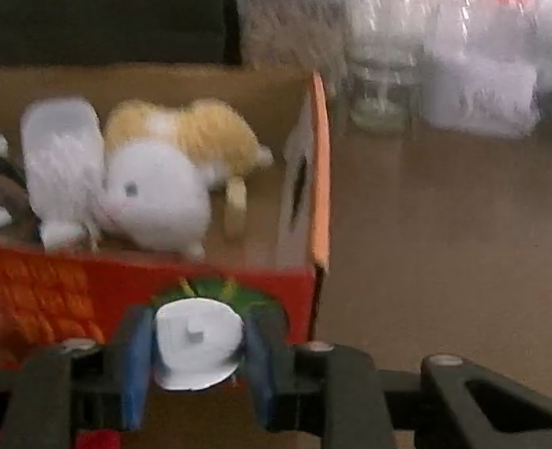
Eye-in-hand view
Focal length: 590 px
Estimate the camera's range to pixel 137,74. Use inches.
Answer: 16.0 inches
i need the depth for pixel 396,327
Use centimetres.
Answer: 29.4 centimetres
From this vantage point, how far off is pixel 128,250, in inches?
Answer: 12.8 inches
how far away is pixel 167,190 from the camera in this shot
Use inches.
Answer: 12.2 inches
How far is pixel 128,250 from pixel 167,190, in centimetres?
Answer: 4.5 centimetres
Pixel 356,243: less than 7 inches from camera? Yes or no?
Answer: No
